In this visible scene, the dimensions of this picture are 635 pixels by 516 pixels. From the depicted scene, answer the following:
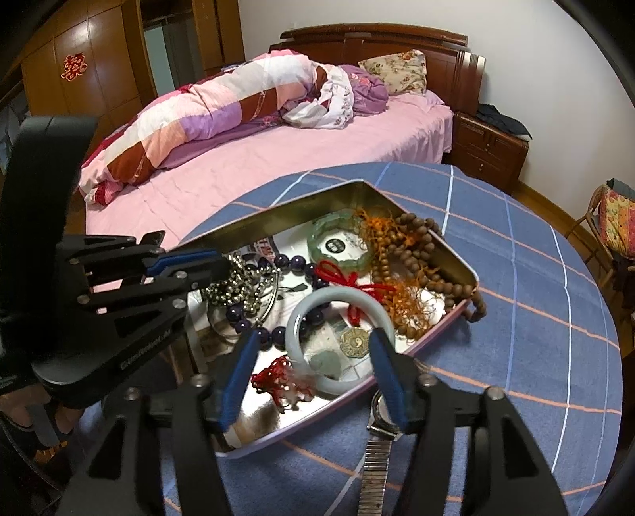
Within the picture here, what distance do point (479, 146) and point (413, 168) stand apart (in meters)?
1.40

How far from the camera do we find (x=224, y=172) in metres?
0.64

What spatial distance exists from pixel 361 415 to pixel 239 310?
114 millimetres

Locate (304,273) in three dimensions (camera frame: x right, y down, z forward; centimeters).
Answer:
(-0.4, 0.1, 19.8)

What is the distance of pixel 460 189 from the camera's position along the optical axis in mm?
268

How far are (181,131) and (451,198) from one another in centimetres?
83.9

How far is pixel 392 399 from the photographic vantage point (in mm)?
74

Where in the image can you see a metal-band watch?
(377, 457)

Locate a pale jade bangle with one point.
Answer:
(337,302)

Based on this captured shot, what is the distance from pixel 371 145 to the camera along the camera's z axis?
72.0 centimetres

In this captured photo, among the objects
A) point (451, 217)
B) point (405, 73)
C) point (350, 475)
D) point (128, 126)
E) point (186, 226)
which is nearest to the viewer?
point (350, 475)

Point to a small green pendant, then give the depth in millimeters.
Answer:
(328, 363), 158 millimeters

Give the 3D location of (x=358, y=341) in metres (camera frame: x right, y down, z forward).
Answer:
(0.035, 0.050, 0.166)

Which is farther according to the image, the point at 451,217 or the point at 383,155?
the point at 383,155

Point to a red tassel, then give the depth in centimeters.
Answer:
(278, 377), 14.4 centimeters

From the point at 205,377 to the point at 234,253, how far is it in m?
0.14

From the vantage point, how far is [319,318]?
0.576ft

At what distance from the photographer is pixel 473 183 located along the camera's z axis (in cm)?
27.7

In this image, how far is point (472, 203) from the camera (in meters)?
0.25

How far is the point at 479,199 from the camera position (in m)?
0.26

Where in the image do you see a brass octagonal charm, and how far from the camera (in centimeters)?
(355, 343), 16.6 centimeters

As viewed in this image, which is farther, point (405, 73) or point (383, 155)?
point (405, 73)

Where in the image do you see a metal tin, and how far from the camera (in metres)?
(453, 257), 0.156 metres
